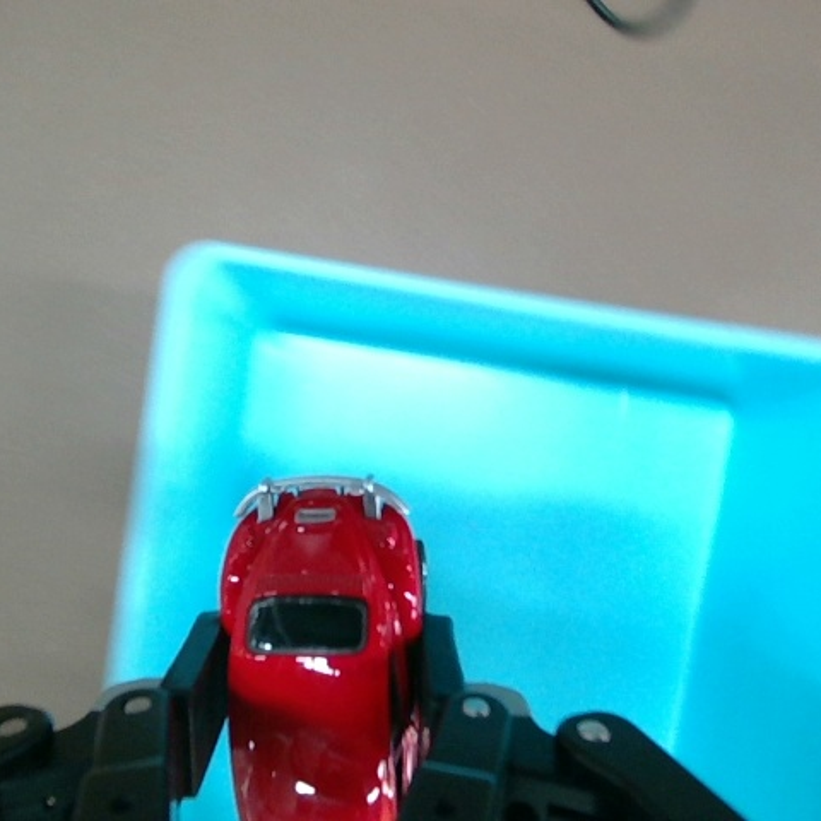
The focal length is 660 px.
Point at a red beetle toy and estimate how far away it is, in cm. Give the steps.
Pixel: (324, 568)
Edges: (231, 648), (416, 648)
Size in the image = 416 - 231 = 185 px
Actual size ~ 3.9 cm
Distance from the camera = focal length * actual size / size in the image = 660 * 3.9 / 185 = 13.9 cm
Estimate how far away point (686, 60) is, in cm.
29.9
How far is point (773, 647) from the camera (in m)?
0.25
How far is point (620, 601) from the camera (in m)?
0.30
